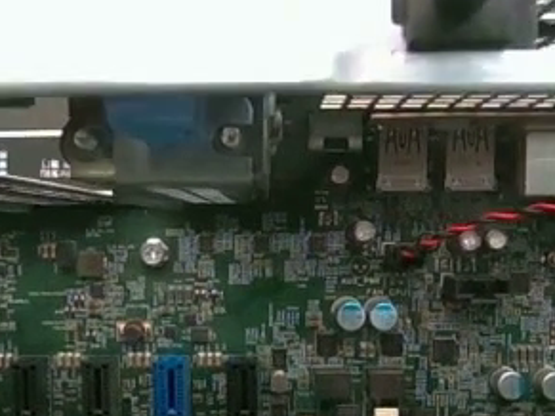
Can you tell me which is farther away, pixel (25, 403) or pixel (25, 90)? Pixel (25, 403)
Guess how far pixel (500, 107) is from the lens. 18.4 cm
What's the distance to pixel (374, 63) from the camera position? 6.9 cm
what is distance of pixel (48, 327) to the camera 21.9 cm
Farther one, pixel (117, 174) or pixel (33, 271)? Pixel (33, 271)
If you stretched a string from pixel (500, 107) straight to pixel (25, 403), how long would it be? 15.0 cm
